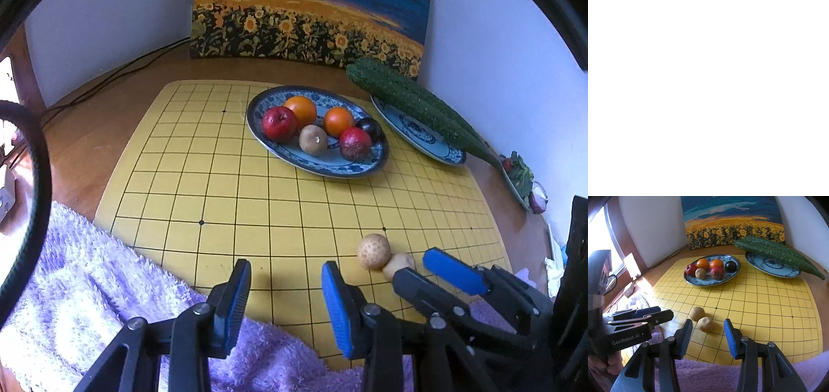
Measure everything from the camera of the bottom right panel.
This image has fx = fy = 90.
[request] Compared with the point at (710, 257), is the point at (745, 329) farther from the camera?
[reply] no
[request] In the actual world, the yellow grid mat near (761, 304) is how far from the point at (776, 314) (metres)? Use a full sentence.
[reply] The point at (776, 314) lies at a distance from the yellow grid mat near (761, 304) of about 0.033 metres.
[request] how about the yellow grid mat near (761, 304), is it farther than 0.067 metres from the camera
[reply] yes
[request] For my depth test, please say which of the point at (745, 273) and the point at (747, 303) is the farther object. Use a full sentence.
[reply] Ranking the point at (745, 273) and the point at (747, 303) by depth, the farther comes out as the point at (745, 273).
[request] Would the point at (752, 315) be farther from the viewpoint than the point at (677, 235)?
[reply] no
